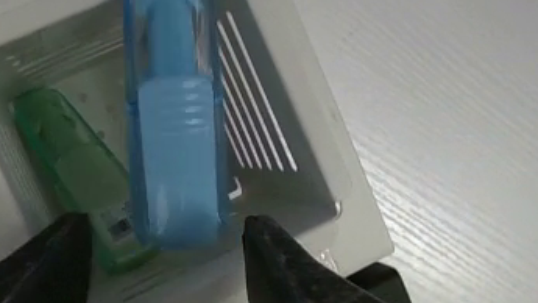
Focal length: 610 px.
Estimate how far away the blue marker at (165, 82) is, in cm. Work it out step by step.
Actual size ≈ 2.1 cm
Edges: (127, 85), (219, 80)
Apparent size = sqrt((219 - 127)^2 + (85 - 80)^2) = 92 px
Distance from the camera = focal length * actual size / apparent size = 610 * 2.1 / 92 = 13.9 cm
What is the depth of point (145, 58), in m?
0.14
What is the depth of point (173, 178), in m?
0.14
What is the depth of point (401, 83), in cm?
29.4
